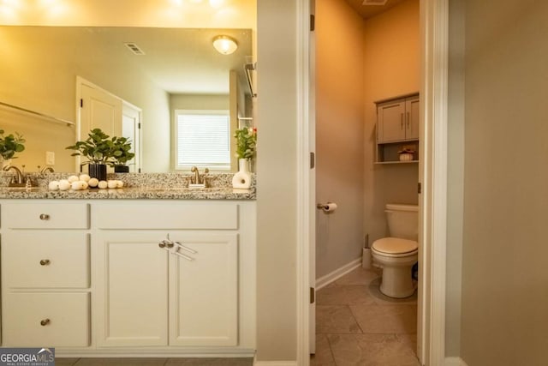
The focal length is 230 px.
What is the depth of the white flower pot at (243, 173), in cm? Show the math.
Edges: (241, 158), (241, 189)
Actual size ≈ 20.3 cm
Size in pixels = 189 - 158 = 31 px
Distance = focal length · actual size / size in pixels = 230 · 20.3 / 31 = 150.6 cm
